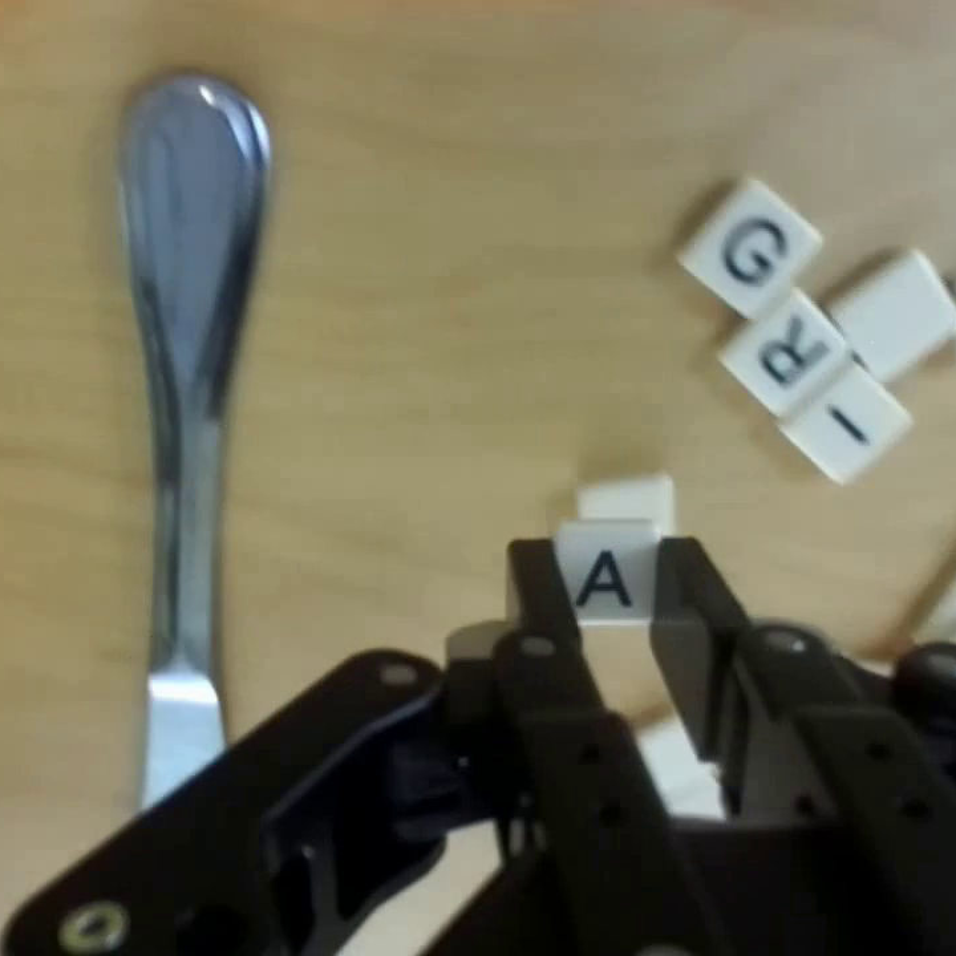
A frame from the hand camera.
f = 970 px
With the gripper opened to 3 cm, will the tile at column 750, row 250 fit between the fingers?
Yes
